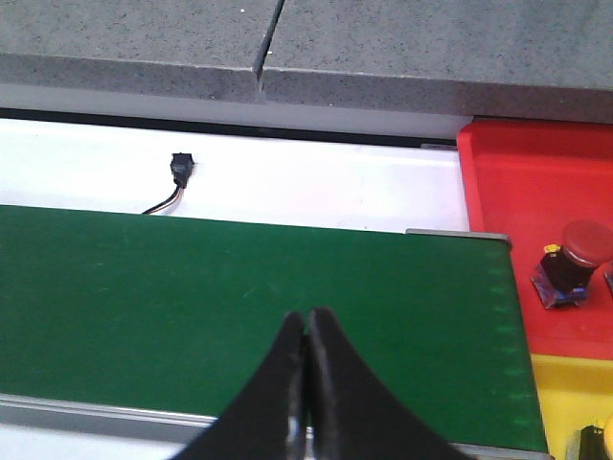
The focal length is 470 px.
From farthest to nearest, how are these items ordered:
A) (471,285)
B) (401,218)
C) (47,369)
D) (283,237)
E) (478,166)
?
(478,166) → (401,218) → (283,237) → (471,285) → (47,369)

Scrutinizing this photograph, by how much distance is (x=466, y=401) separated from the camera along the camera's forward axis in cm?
28.6

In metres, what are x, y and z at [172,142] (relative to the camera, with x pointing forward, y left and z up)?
(0.533, 0.148, 0.086)

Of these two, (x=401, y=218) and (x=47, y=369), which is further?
(x=401, y=218)

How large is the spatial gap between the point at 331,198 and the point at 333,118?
9.4cm

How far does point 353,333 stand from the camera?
12.40 inches

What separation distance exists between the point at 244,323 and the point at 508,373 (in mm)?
171

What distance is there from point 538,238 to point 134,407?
1.196 feet

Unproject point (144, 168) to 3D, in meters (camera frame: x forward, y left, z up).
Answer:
(0.509, 0.172, 0.055)

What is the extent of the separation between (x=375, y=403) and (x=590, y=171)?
507 millimetres

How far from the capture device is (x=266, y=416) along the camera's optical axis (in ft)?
0.234

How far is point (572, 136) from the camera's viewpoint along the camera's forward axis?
47.6 centimetres

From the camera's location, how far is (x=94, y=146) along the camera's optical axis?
533 mm

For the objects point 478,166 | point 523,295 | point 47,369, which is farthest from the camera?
point 478,166

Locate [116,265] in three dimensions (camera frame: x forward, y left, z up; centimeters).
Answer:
(35.0, 13.8, -3.5)

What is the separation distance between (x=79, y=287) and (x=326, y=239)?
182mm

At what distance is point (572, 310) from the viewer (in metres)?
0.393

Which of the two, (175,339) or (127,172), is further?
(127,172)

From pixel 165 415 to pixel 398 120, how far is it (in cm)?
35.9

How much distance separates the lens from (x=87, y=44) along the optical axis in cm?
48.7

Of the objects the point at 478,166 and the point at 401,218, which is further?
the point at 478,166

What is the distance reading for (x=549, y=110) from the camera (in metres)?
0.451

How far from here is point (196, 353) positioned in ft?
1.012
